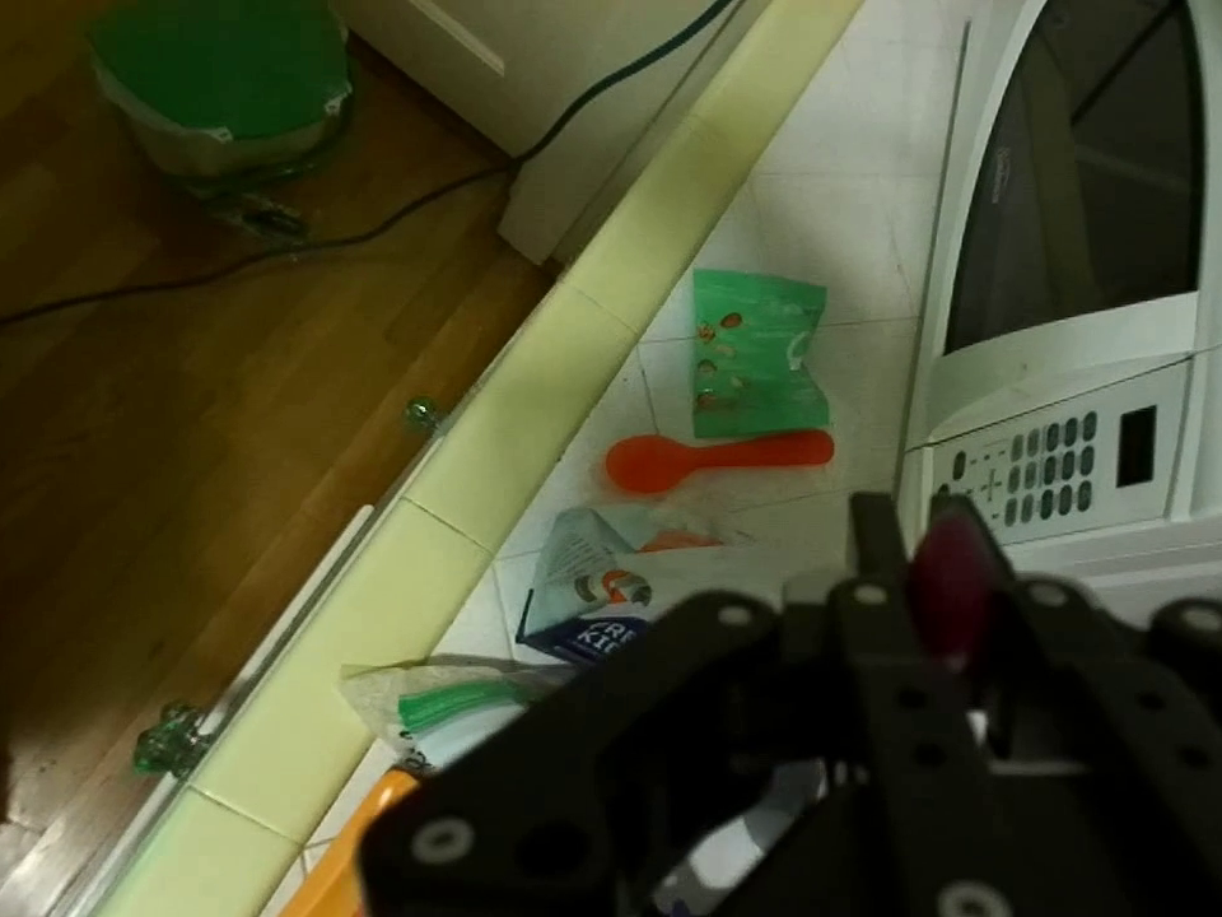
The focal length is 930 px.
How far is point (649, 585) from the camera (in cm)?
35.5
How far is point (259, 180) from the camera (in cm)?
128.4
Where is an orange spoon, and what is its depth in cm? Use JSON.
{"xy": [652, 460], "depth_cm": 53.1}
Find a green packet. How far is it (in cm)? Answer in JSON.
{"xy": [759, 310], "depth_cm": 56.9}
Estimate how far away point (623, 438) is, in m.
0.530
